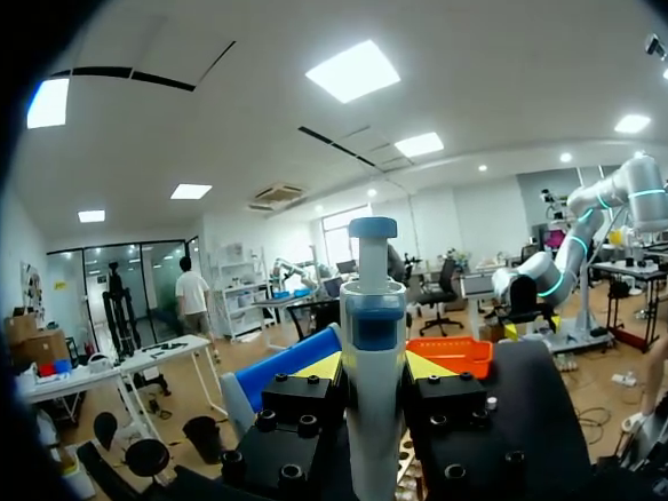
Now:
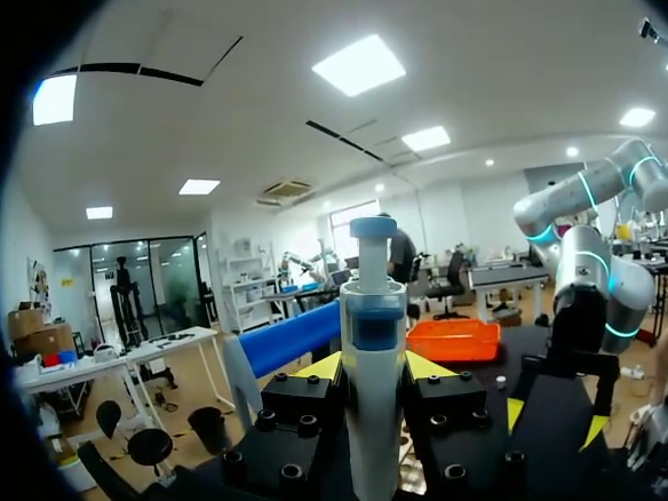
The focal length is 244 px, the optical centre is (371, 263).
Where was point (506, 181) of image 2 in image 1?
[498, 186]
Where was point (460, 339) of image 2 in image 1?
[452, 358]
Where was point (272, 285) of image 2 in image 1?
[264, 290]
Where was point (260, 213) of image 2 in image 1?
[252, 217]
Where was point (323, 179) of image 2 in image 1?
[315, 183]
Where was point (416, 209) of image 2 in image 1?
[409, 214]
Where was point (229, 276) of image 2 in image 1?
[221, 281]
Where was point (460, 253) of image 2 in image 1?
[452, 259]
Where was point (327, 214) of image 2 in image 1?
[319, 218]
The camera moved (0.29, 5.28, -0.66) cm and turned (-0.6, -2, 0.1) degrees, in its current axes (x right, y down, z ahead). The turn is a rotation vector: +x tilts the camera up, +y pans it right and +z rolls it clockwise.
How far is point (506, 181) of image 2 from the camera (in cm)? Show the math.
Same point in image 1: (498, 186)
Lens distortion: too large to triangulate
Estimated depth ≈ 463.0 cm
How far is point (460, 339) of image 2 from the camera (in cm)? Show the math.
Same point in image 1: (452, 358)
Lens distortion: too large to triangulate
Estimated depth ≈ 64.3 cm
